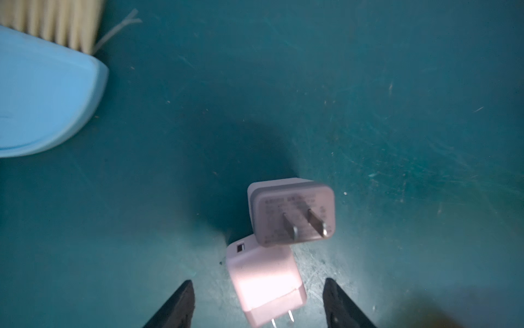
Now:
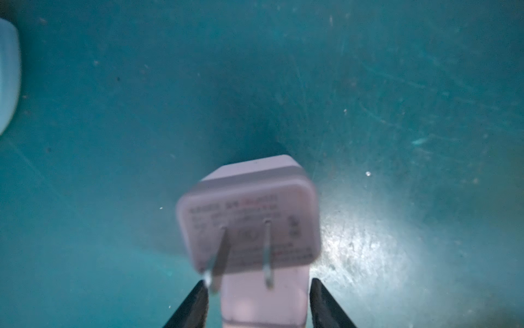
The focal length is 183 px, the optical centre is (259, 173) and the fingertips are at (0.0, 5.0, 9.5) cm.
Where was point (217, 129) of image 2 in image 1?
[251, 157]
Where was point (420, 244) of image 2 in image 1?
[375, 243]
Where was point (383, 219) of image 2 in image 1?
[354, 224]
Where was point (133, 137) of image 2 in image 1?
[186, 157]
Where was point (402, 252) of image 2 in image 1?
[364, 249]
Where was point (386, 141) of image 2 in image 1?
[354, 173]
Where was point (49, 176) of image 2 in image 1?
[96, 179]
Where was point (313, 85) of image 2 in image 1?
[314, 136]
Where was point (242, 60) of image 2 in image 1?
[273, 116]
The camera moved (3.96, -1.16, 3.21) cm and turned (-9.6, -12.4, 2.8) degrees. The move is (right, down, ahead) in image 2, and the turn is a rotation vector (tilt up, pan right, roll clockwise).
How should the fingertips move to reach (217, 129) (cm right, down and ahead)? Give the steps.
Match in image 1: (251, 157)
Lens distortion: small
Corrected for the turn = (251, 157) rotated by (9.6, 12.4, -2.8) degrees = (290, 124)
Disparity in x = 290 − 217 = 73 px
Pixels from centre = 290 − 259 = 31 px
Depth = (focal length × move right − pixels from centre × move ahead) ÷ disparity = (183 × 3.96 − 31 × 3.21) ÷ 73 = (724.68 − 99.51) ÷ 73 = 625.17 ÷ 73 = 8.6 cm
Right of the camera ≈ -2.0 cm
Down from the camera ≈ -1.9 cm
From the fingertips = (right, down, depth) − fingertips = (-2.0, -1.9, 8.6) − (0.0, 5.0, 9.5) = (-2.0, -6.9, -0.9) cm
Between the fingers? no
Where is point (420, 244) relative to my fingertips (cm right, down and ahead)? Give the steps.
Match in image 1: (375, 243)
Lens distortion: small, but non-square pixels can throw off triangulation
Estimated depth ≈ 9.4 cm
Right of the camera ≈ 8.4 cm
Down from the camera ≈ 3.4 cm
From the fingertips = (right, down, depth) − fingertips = (8.4, 3.4, 9.4) − (0.0, 5.0, 9.5) = (8.4, -1.6, -0.1) cm
Between the fingers? no
